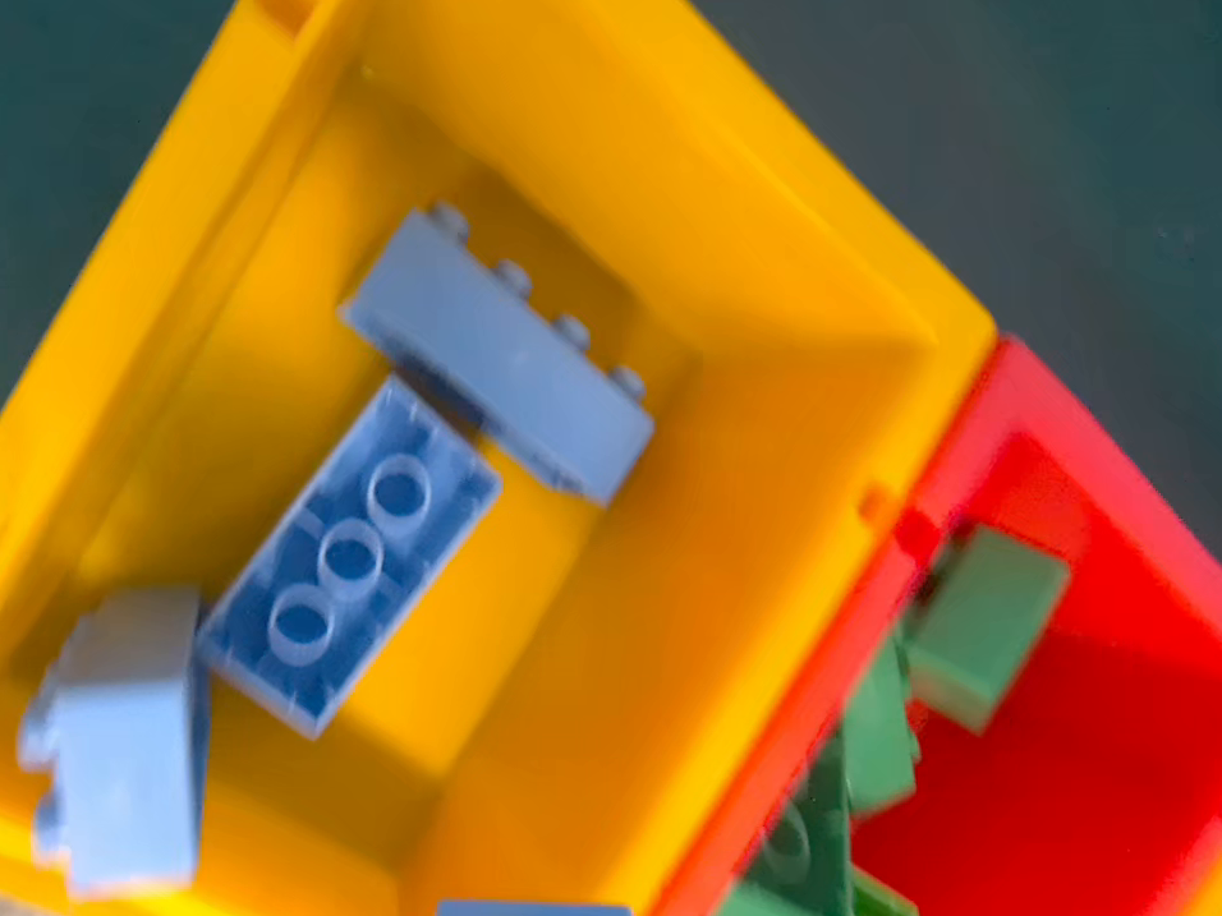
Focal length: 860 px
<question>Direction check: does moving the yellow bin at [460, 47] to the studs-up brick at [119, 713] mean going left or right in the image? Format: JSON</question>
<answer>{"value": "left"}</answer>
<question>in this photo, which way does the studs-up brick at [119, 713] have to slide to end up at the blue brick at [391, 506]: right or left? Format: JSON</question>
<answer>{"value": "right"}</answer>
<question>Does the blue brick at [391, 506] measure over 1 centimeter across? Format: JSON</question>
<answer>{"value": true}</answer>
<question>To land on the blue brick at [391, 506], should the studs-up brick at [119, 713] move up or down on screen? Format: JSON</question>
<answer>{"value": "up"}</answer>
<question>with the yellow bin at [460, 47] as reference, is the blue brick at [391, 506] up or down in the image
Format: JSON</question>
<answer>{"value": "down"}</answer>
